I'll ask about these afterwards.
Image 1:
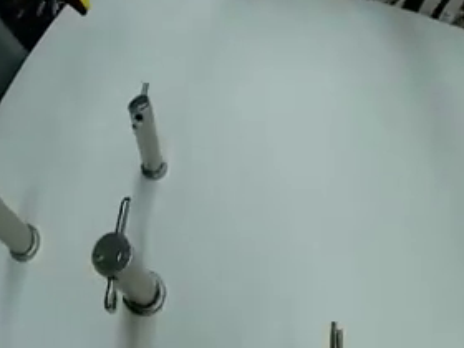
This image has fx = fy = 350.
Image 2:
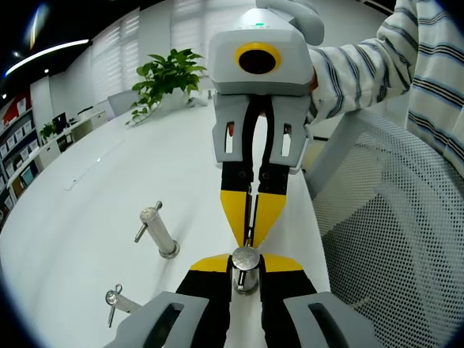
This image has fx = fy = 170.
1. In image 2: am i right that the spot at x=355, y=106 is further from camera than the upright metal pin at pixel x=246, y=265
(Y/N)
Y
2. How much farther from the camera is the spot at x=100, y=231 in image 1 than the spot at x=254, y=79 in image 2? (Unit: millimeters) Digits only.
114
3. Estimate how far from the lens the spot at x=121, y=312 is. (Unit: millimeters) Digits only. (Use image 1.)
188
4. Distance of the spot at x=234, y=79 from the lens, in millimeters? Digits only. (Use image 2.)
106
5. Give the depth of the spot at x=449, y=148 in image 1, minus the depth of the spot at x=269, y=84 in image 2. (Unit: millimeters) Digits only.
164
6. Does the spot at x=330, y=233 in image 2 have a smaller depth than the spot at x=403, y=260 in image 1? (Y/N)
N
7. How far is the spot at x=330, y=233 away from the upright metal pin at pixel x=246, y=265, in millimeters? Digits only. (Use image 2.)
219
